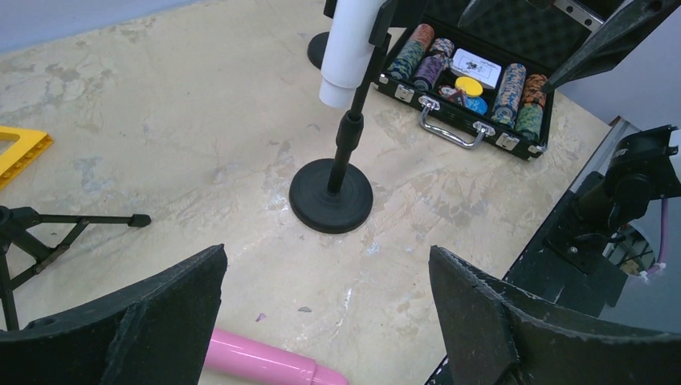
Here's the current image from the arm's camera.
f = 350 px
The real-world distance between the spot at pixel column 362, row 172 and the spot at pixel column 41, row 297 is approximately 15.1in.
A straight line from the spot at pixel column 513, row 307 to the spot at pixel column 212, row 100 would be 20.7in long.
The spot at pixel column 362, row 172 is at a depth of 19.4in.
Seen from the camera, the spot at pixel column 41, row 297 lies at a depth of 13.2in.
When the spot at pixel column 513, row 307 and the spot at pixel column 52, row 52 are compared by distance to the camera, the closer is the spot at pixel column 513, row 307.
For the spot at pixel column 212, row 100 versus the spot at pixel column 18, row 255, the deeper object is the spot at pixel column 212, row 100.
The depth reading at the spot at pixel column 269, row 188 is 17.7in.
